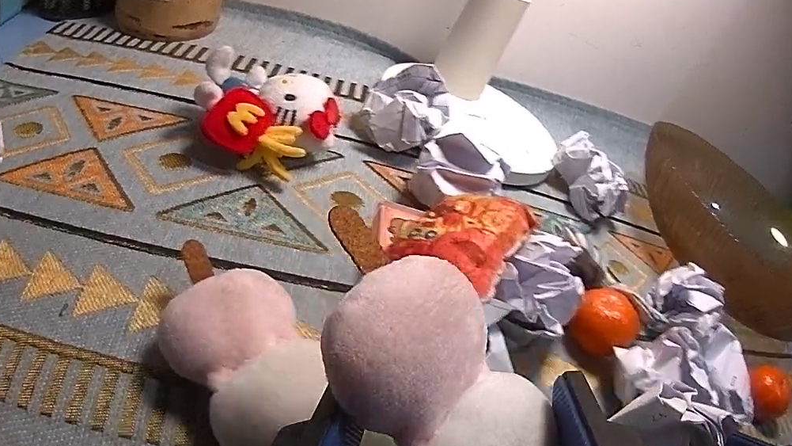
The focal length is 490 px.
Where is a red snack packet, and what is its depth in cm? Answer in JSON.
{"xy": [460, 235], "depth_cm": 19.7}
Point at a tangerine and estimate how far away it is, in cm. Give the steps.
Position in the image: (604, 322)
Edge pixels: (590, 356), (623, 289)
Span in the image = sqrt((623 - 590)^2 + (356 - 289)^2) = 75 px
Physical span: about 4.1 cm
Distance from the camera = focal length * physical span / span in the image = 490 * 4.1 / 75 = 26.8 cm
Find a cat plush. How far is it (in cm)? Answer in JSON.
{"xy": [283, 116], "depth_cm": 24.8}
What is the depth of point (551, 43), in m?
0.451
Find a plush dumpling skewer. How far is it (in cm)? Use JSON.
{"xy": [437, 384], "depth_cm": 10.0}
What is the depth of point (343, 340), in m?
0.097
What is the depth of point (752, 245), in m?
0.483
